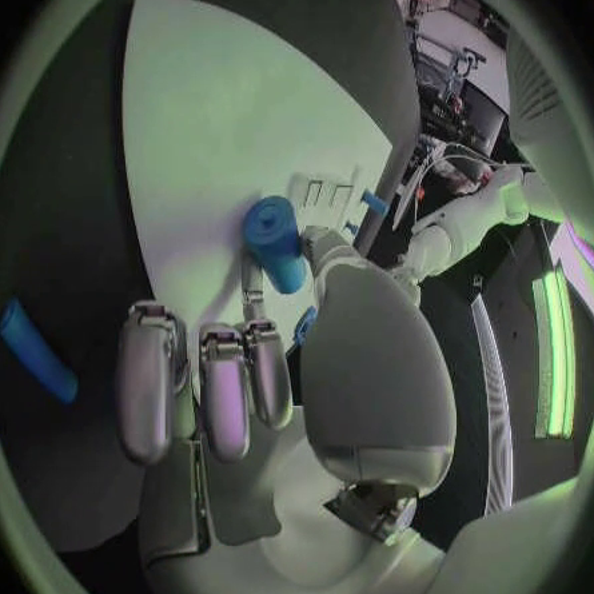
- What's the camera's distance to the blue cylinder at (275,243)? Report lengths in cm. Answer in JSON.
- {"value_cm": 10.9}
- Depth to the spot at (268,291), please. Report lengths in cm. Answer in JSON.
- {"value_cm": 19.3}
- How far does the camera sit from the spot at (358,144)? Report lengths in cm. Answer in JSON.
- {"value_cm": 17.4}
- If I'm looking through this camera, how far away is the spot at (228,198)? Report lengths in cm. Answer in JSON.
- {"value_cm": 9.2}
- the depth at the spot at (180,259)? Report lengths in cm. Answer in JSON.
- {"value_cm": 8.5}
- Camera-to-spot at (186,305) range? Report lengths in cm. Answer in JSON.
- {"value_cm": 10.4}
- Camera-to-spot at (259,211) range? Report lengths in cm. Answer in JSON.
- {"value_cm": 11.1}
